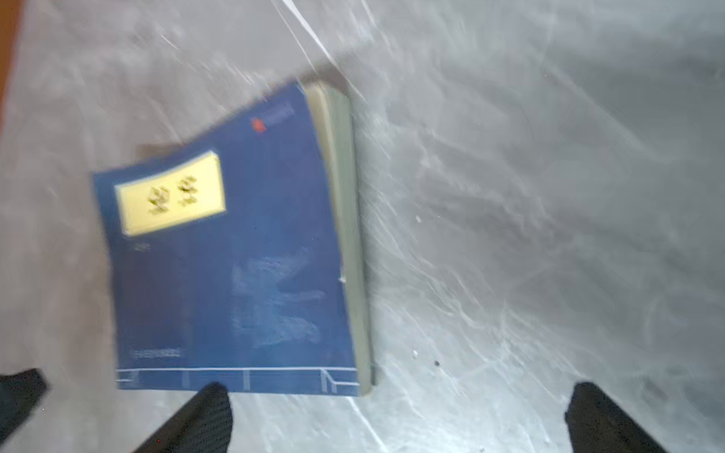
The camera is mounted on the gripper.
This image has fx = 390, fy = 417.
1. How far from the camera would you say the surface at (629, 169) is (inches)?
It's 4.9 in away.
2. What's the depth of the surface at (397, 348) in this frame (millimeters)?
It's roughly 173 mm from the lens.
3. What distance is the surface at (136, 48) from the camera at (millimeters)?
The camera is 319 mm from the surface at (136, 48).
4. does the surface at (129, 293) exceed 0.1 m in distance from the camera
yes
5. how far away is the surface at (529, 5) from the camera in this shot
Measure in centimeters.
That's 14.5 cm.
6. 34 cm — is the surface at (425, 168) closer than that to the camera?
yes
